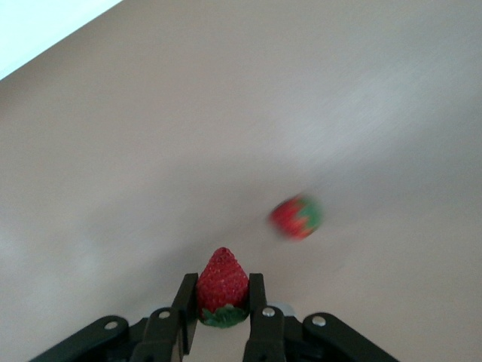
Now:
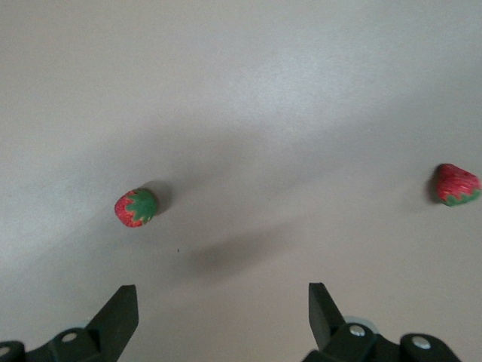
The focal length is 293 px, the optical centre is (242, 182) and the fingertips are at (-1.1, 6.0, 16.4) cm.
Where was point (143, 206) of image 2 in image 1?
[313, 212]
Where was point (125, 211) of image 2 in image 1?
[298, 216]
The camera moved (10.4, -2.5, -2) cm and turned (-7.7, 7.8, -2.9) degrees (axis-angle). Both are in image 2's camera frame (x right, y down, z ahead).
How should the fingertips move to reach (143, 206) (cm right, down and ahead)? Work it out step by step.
Match in image 1: (313, 212)
Lens distortion: small
Without the rotation = (313, 212) rotated by (7.7, -7.8, 2.9) degrees = (271, 175)
Disparity in x = 271 - 143 = 128 px
Pixels from centre = 271 - 242 = 29 px
Depth = (focal length × move right - pixels from centre × move ahead) / disparity = (293 × 10.4 - 29 × (-2)) / 128 = (3047.2 - (-58)) / 128 = 3105.2 / 128 = 24.3 cm
Right of the camera = (x - centre x) × depth / focal length = (143 - 242) × 24.3 / 293 = -8.2 cm
Down from the camera = (y - centre y) × depth / focal length = (206 - 182) × 24.3 / 293 = 2.0 cm
From the fingertips = (right, down, depth) - fingertips = (-8.2, 2.0, 24.3) - (-1.1, 6.0, 16.4) = (-7.1, -4.0, 7.9) cm
Would closing now pinch that exact spot? no
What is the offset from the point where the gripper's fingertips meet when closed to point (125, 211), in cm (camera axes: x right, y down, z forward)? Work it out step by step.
Match in image 1: (298, 216)
Lens distortion: small
Without the rotation = (298, 216) rotated by (7.7, -7.8, 2.9) degrees = (256, 178)
Disparity in x = 256 - 125 = 131 px
Pixels from centre = 256 - 242 = 14 px
Depth = (focal length × move right - pixels from centre × move ahead) / disparity = (293 × 10.4 - 14 × (-2)) / 131 = (3047.2 - (-28)) / 131 = 3075.2 / 131 = 23.5 cm
Right of the camera = (x - centre x) × depth / focal length = (125 - 242) × 23.5 / 293 = -9.4 cm
Down from the camera = (y - centre y) × depth / focal length = (211 - 182) × 23.5 / 293 = 2.3 cm
From the fingertips = (right, down, depth) - fingertips = (-9.4, 2.3, 23.5) - (-1.1, 6.0, 16.4) = (-8.3, -3.7, 7.1) cm
Would closing now pinch that exact spot? no
